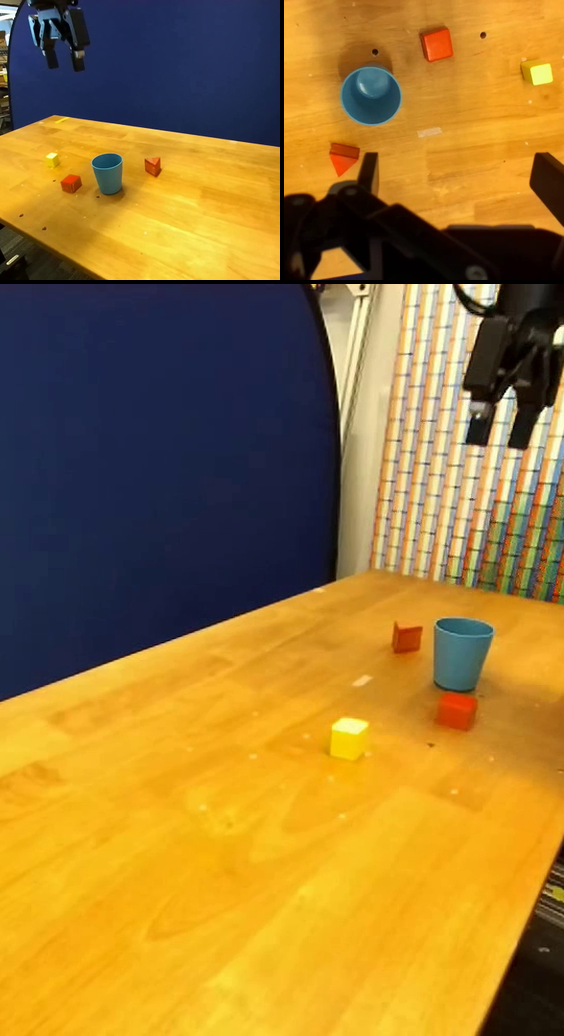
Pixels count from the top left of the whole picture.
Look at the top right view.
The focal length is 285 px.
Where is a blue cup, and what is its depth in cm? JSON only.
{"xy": [371, 96], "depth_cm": 46.9}
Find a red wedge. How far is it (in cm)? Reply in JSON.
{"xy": [344, 157], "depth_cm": 48.2}
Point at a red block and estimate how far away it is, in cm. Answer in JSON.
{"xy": [438, 45], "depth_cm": 41.5}
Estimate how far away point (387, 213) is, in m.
0.094
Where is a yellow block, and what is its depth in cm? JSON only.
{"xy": [540, 74], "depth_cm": 44.4}
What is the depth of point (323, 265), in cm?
63.3
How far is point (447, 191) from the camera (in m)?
0.566
